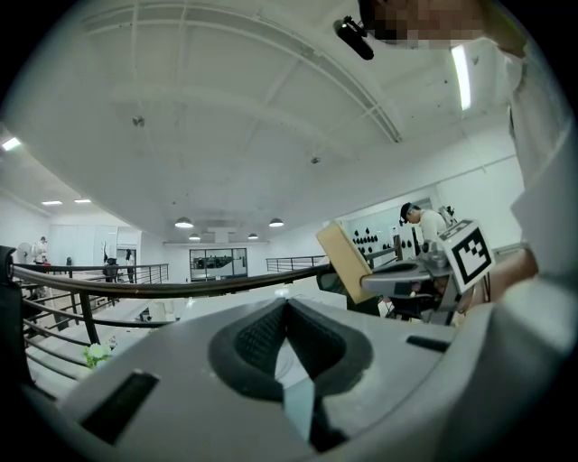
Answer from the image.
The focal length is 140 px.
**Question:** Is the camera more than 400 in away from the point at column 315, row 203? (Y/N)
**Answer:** N.

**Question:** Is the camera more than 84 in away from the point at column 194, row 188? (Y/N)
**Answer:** Y.

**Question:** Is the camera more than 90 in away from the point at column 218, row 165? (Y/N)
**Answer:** Y.

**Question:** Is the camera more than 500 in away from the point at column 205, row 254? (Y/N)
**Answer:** N.

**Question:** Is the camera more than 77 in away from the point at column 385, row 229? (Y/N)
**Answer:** Y.

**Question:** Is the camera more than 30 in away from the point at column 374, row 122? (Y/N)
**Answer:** Y.

